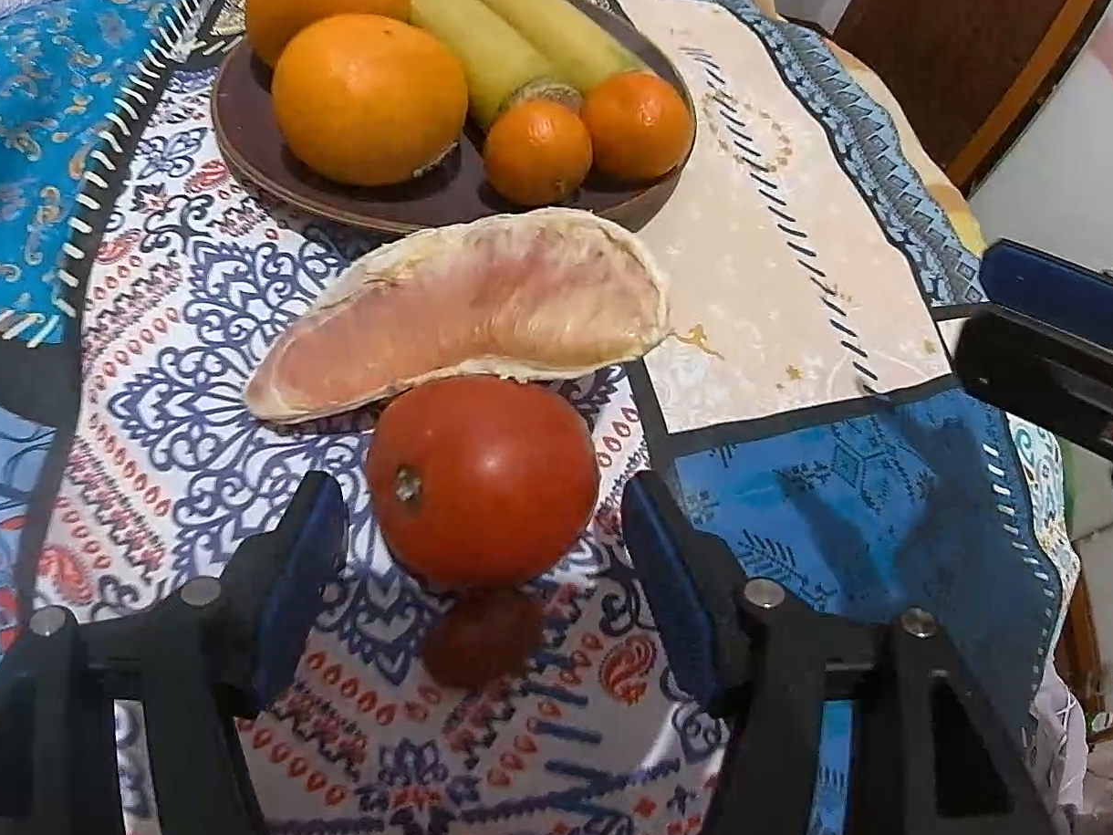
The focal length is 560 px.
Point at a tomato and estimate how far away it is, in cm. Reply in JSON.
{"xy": [481, 468], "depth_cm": 10.1}
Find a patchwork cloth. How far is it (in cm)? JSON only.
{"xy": [25, 296], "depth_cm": 14.6}
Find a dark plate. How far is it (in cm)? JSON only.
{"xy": [455, 193], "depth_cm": 18.2}
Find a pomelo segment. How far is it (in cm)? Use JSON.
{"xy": [552, 291], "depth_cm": 11.4}
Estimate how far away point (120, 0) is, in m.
0.237
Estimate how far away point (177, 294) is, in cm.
15.1
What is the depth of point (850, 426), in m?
0.163
